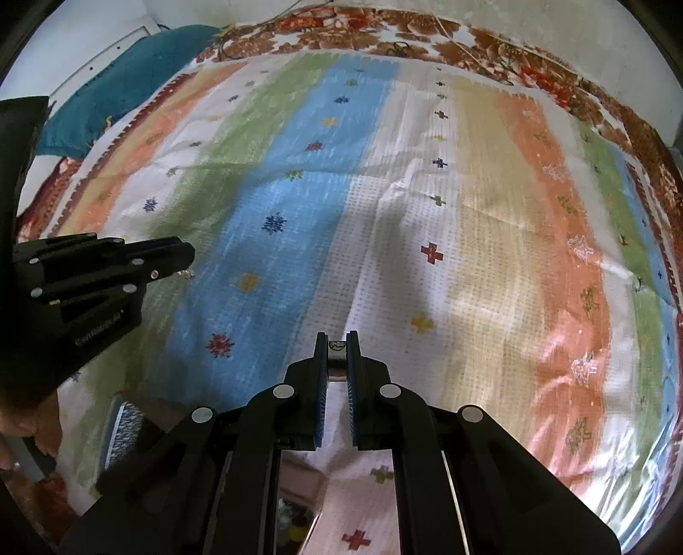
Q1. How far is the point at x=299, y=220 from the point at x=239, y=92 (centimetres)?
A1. ~33.7 cm

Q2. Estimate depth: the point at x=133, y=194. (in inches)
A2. ~10.6 in

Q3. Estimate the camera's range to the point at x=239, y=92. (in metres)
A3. ~0.354 m

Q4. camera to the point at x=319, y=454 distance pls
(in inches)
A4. ~6.0 in

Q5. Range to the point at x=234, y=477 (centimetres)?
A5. ~4.4 cm

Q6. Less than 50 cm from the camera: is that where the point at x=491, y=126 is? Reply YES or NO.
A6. YES

